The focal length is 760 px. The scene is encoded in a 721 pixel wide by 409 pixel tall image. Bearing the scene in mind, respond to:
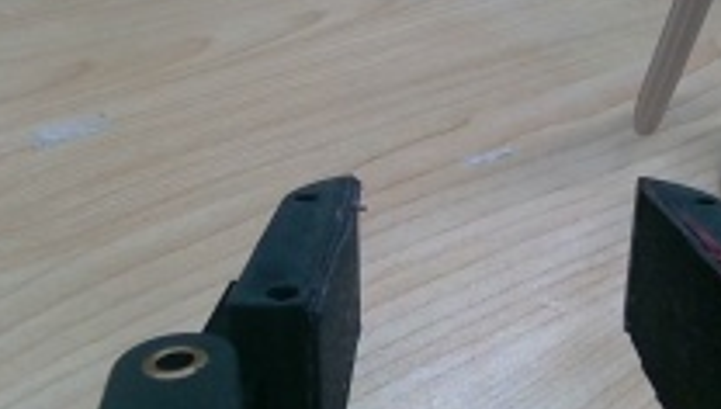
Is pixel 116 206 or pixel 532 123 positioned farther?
pixel 532 123

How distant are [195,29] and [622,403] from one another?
0.682 feet

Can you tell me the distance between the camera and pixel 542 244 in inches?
7.80

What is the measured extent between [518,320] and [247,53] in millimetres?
150

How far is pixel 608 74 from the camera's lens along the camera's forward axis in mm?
275

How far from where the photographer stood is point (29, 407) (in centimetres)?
15.5

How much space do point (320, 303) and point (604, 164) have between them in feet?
0.567

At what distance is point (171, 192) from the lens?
21.1 cm

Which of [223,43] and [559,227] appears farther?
[223,43]

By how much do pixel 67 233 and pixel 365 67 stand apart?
12.1 centimetres

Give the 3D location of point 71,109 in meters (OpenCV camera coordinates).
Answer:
(-0.089, -0.030, 0.241)

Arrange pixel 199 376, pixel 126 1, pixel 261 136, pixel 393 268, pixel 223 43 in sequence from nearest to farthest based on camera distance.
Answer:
pixel 199 376 → pixel 393 268 → pixel 261 136 → pixel 223 43 → pixel 126 1

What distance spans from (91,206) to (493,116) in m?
0.127

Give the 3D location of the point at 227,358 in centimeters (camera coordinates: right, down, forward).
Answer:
(-1.2, 1.4, 7.2)

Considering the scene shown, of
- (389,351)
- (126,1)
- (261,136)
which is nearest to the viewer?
(389,351)

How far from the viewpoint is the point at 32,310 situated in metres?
0.176

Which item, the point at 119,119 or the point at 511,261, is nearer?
the point at 511,261

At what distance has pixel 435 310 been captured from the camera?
0.178m

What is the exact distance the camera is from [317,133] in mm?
236

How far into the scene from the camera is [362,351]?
0.168 metres

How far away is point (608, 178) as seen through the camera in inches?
8.78

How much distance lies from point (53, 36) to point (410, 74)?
5.09 inches

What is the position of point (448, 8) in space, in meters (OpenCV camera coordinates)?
(0.038, -0.083, 0.315)
